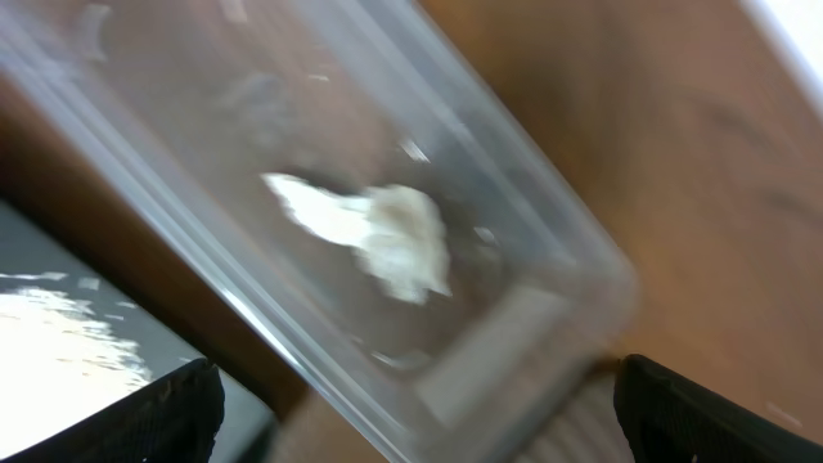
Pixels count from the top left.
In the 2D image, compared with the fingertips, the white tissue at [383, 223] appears higher.
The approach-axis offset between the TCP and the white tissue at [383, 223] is 16.7 centimeters.
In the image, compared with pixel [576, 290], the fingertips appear lower.
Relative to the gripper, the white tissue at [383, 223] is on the left.
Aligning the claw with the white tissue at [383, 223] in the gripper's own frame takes 1.9 centimeters left and 3.8 centimeters down.
